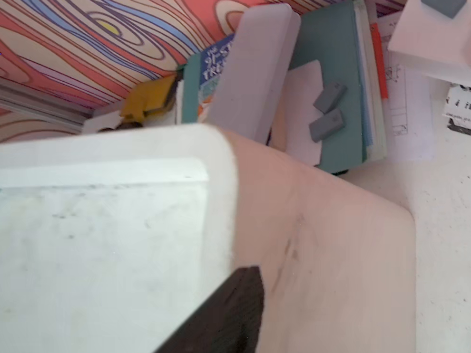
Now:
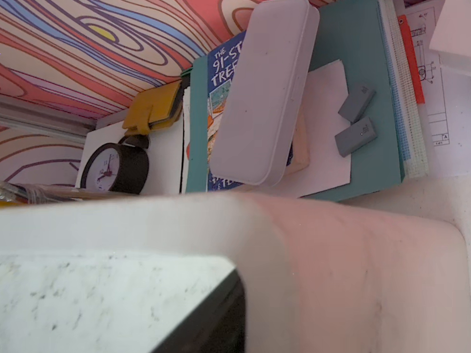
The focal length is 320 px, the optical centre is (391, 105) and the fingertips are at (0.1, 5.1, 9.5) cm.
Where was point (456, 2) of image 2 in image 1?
[411, 12]
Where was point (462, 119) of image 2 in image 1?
[419, 113]
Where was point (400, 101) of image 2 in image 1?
[367, 95]
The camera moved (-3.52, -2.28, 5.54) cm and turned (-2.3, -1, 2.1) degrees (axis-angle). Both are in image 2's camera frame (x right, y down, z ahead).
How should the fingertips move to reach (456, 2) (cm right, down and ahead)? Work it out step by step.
Match in image 1: (411, 12)
Lens distortion: small
Corrected for the turn = (411, 12) rotated by (2.3, 1, -2.1) degrees = (413, -3)
Disparity in x = 413 - 456 = -43 px
Pixels from centre = 413 - 391 = 22 px
Depth = (focal length * move right - pixels from centre * move ahead) / disparity = (320 * (-3.52) - 22 * 5.54) / (-43) = (-1126.4 - 121.88) / (-43) = -1248.28 / (-43) = 29.0 cm
Right of the camera ≈ 6.0 cm
Down from the camera ≈ -8.7 cm
Offset = (right, down, depth) - fingertips = (6.0, -8.7, 29.0) - (0.1, 5.1, 9.5) = (5.9, -13.8, 19.5) cm
Would the fingertips close on that exact spot? no
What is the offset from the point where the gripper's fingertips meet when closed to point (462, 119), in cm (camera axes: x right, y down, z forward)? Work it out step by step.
Match in image 1: (419, 113)
Lens distortion: small
Corrected for the turn = (419, 113) rotated by (2.3, 1, -2.1) degrees = (425, 99)
Disparity in x = 425 - 462 = -37 px
Pixels from centre = 425 - 391 = 34 px
Depth = (focal length * move right - pixels from centre * move ahead) / disparity = (320 * (-3.52) - 34 * 5.54) / (-37) = (-1126.4 - 188.36) / (-37) = -1314.76 / (-37) = 35.5 cm
Right of the camera ≈ 8.0 cm
Down from the camera ≈ 1.4 cm
Offset = (right, down, depth) - fingertips = (8.0, 1.4, 35.5) - (0.1, 5.1, 9.5) = (7.9, -3.7, 26.0) cm
Would the fingertips close on that exact spot? no
